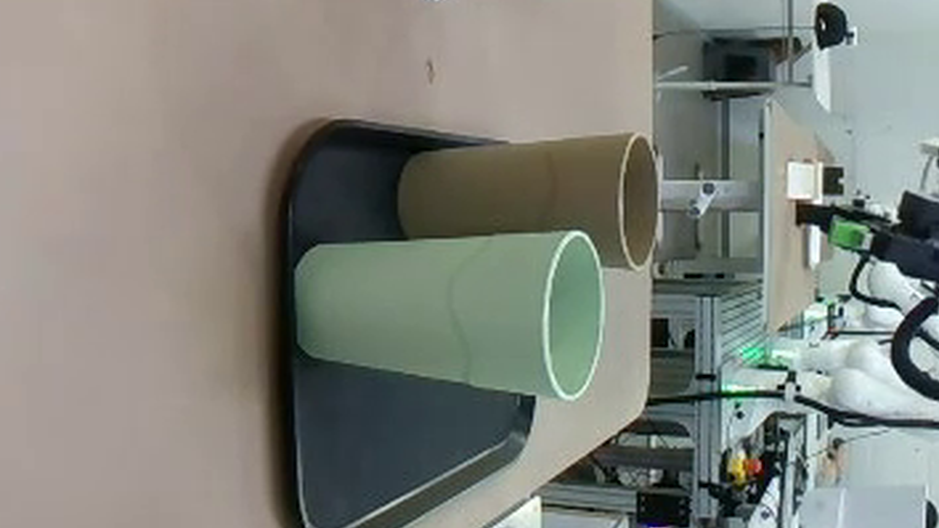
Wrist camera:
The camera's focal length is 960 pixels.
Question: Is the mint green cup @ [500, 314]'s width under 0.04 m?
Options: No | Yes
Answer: No

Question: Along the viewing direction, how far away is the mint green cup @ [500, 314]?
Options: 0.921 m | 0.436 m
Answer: 0.436 m

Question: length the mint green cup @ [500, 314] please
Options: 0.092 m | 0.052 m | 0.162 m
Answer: 0.162 m

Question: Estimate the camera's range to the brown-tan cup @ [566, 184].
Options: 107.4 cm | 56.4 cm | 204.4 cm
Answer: 56.4 cm

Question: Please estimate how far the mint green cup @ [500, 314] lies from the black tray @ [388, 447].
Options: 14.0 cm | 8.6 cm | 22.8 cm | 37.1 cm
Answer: 22.8 cm

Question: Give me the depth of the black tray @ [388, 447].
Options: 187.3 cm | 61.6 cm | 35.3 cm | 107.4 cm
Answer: 61.6 cm

